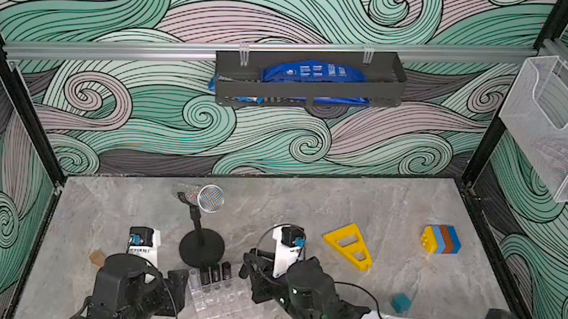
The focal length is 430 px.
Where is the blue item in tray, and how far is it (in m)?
(302, 71), 0.945 m
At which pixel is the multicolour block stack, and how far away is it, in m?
(434, 238), 1.065 m
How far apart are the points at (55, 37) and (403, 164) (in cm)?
96.0
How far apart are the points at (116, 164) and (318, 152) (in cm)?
58.4
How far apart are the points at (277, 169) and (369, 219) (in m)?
0.301
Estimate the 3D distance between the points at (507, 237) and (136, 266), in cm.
97.2
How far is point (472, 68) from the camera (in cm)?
102.4
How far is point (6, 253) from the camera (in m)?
1.018
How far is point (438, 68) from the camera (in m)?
1.029
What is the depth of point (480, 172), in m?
1.234
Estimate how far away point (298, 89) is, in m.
0.920
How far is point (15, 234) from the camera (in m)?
1.061
